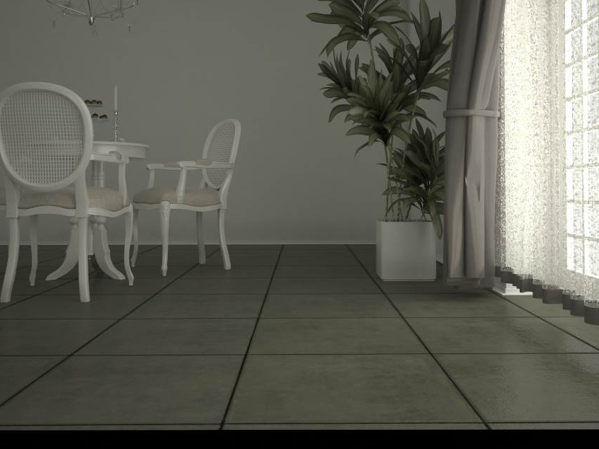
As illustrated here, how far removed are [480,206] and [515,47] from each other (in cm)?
78

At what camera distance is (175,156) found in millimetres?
6240

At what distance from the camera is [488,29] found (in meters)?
2.76

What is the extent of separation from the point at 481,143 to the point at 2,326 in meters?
2.30

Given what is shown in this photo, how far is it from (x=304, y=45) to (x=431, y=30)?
9.84 feet

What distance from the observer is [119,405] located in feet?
5.39

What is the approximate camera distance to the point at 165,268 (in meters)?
3.99

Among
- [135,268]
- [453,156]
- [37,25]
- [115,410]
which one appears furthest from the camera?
[37,25]

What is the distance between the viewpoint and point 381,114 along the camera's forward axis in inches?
139

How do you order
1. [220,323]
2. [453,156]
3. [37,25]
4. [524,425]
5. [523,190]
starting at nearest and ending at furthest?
1. [524,425]
2. [220,323]
3. [523,190]
4. [453,156]
5. [37,25]

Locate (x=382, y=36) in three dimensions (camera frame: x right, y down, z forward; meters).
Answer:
(0.84, -1.89, 6.16)

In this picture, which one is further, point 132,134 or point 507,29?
point 132,134

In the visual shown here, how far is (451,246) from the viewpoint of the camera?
3.06m

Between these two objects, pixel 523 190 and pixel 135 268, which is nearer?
pixel 523 190

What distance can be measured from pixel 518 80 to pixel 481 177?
52 cm

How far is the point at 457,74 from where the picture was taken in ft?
9.69

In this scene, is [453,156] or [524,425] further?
[453,156]

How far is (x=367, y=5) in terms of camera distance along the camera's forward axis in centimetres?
370

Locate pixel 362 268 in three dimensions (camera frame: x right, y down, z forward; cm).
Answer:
(44, 30, 438)

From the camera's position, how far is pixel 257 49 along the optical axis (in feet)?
20.3

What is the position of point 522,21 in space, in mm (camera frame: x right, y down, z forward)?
(1012, -920, 2766)

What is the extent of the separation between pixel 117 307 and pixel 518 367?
183 cm

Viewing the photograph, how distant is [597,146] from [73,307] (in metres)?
2.34
